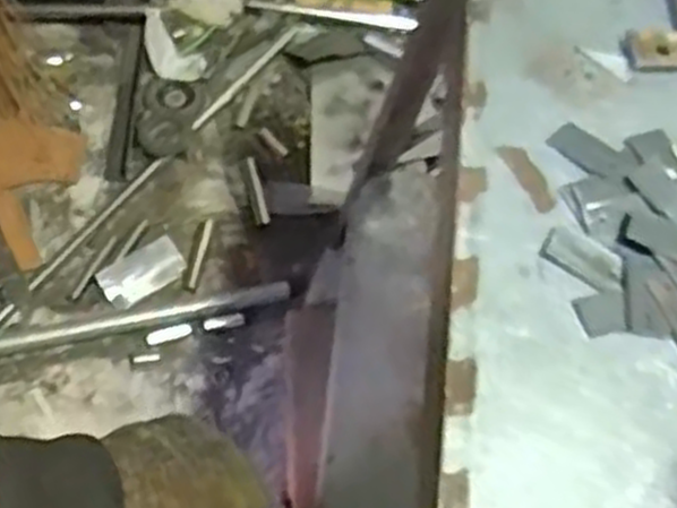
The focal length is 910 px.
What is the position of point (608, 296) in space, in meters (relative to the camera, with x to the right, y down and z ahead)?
(0.151, 0.024, 0.572)

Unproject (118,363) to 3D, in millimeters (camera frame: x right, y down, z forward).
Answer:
(-253, 127, 1028)

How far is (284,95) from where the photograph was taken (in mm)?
1228

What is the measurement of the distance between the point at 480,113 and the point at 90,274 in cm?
59.7

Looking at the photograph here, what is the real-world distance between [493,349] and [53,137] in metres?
0.744

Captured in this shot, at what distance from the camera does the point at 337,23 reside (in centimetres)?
128.2

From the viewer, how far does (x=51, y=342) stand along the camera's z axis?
1012mm

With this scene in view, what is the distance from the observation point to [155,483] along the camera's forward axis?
0.431m

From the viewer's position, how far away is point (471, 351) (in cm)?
53.9

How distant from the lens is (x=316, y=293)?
3.581 ft

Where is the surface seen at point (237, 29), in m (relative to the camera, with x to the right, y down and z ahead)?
(-0.141, -0.311, 1.252)

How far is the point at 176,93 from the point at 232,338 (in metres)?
0.343

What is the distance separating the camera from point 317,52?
125.8cm

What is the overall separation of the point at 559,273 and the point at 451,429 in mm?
122

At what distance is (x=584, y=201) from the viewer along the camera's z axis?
59.7 cm

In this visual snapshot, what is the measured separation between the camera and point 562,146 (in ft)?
2.014

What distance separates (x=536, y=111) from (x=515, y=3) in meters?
0.093

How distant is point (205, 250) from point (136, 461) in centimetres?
67.2
